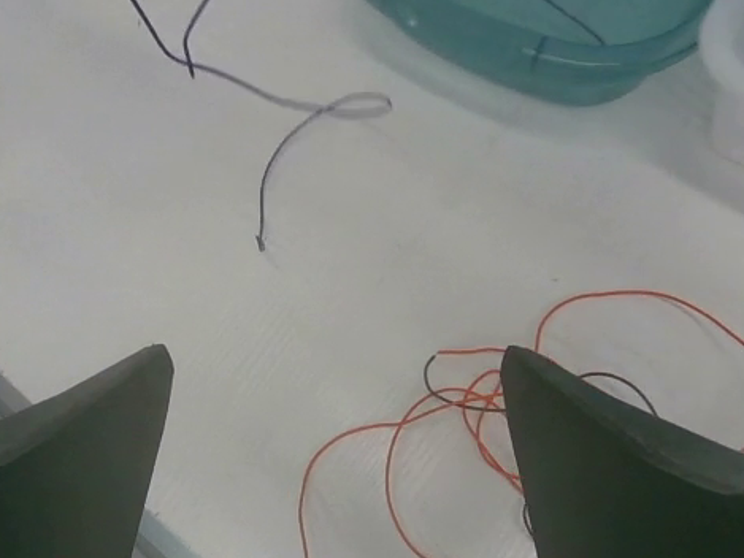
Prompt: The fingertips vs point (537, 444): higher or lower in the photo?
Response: Higher

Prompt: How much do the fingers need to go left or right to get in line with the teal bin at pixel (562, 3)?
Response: 162 mm right

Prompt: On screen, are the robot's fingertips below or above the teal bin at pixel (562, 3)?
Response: Below

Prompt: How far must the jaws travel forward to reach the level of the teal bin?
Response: Approximately 359 mm

